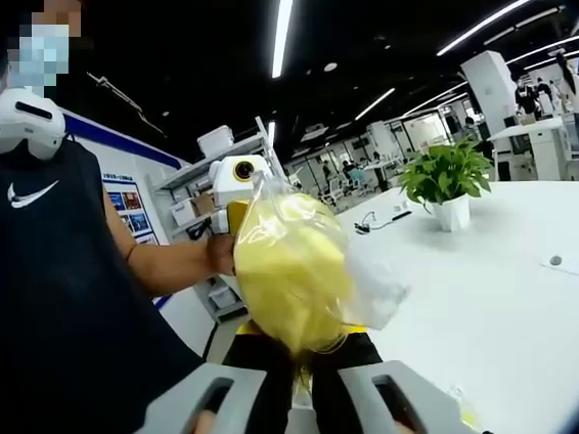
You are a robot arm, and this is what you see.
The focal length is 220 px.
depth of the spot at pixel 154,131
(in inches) 98.8 inches
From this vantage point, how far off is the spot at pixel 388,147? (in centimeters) 529.9 centimeters
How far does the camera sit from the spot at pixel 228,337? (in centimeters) 203.5 centimeters
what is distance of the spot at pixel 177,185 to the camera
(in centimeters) 264.8 centimeters
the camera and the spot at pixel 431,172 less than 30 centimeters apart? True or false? false
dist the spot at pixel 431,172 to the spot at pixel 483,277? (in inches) 15.3 inches
